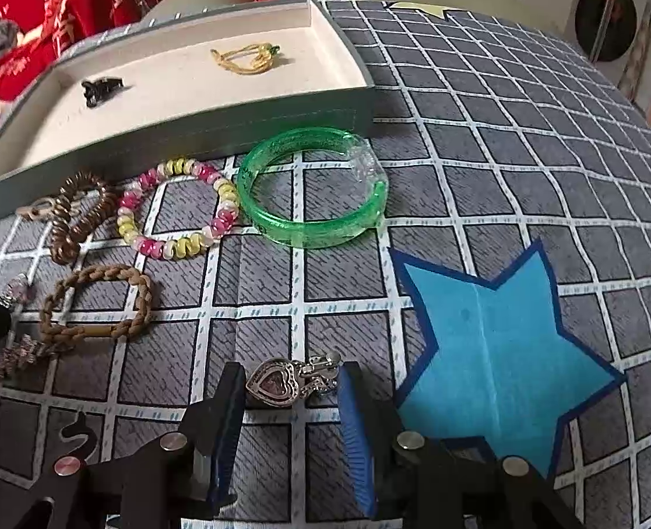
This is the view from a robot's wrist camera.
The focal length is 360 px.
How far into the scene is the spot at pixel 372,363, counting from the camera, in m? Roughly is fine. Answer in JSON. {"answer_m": 0.13}
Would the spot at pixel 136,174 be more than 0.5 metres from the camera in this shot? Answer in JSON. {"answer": false}
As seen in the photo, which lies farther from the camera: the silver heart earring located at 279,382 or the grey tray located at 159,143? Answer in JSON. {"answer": "grey tray"}
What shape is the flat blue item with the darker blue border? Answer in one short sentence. It is shaped like a star.
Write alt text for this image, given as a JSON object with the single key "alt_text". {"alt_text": "Gripper jaws on either side of a small silver heart trinket on a checked cloth, near a green bangle, a beaded bracelet, brown hair ties and a blue star."}
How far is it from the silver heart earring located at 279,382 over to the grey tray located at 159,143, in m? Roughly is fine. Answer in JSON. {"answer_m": 0.14}
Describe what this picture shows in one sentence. A black gripper with blue pads reaches toward a silver heart-shaped trinket on a grey-and-white checked cloth, with bracelets, hair ties, a blue star and a shallow open box around it.
